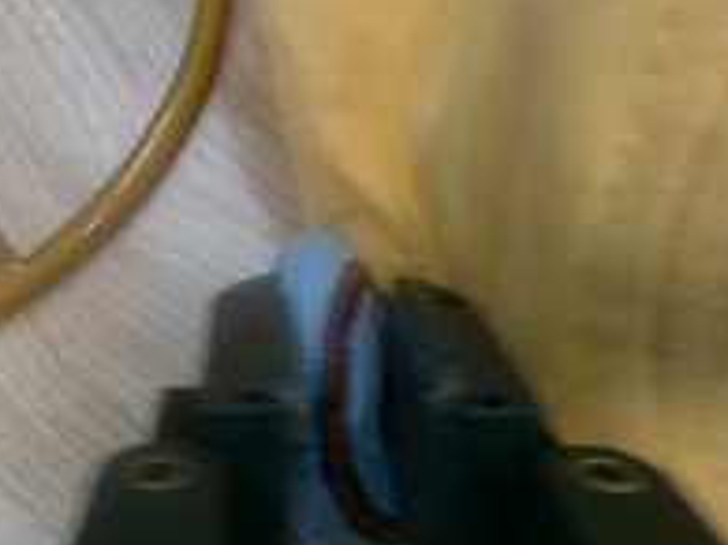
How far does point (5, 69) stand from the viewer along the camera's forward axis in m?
0.125

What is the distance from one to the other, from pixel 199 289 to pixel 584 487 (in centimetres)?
6.6

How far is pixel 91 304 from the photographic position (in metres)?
0.114

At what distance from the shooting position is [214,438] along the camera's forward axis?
0.073 meters

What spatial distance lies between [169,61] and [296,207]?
3.3 centimetres

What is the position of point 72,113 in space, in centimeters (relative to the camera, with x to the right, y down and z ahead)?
(-4.6, -2.5, 12.5)

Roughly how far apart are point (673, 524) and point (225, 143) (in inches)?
3.46

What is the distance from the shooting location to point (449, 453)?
0.246 ft

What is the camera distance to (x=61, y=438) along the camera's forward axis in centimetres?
10.6

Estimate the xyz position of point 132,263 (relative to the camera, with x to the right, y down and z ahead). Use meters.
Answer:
(-0.035, -0.001, 0.118)

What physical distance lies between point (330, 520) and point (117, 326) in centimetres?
4.6

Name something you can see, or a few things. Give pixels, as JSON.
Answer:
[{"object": "yellow cap", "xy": [658, 147]}]

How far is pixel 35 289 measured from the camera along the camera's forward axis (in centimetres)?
11.1

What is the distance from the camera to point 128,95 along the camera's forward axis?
0.129m

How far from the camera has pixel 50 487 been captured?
4.06 inches
